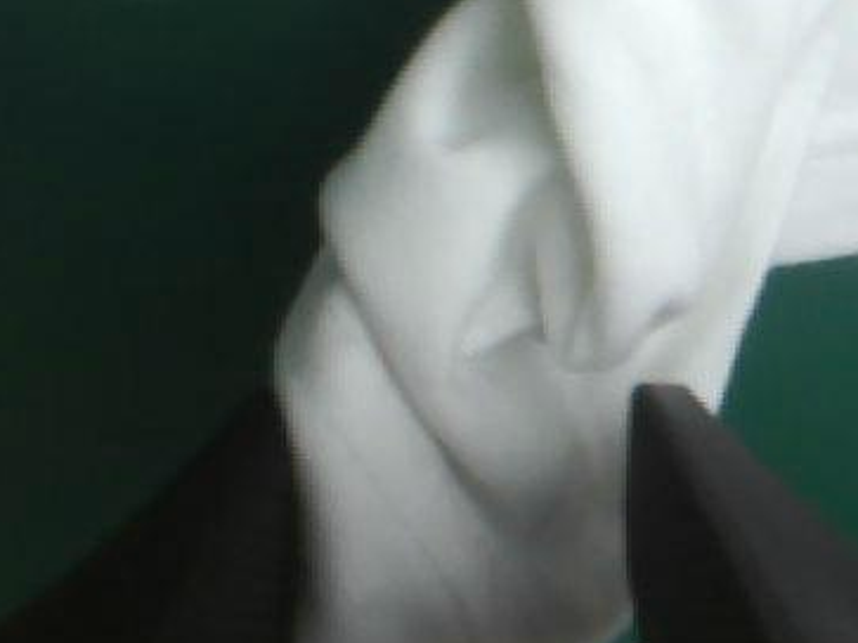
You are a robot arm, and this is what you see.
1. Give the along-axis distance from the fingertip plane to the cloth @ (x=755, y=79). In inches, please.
0.5
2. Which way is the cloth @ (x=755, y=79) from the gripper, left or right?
right
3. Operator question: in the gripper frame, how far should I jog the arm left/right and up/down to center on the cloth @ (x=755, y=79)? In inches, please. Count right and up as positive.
(1.1, 1.5)
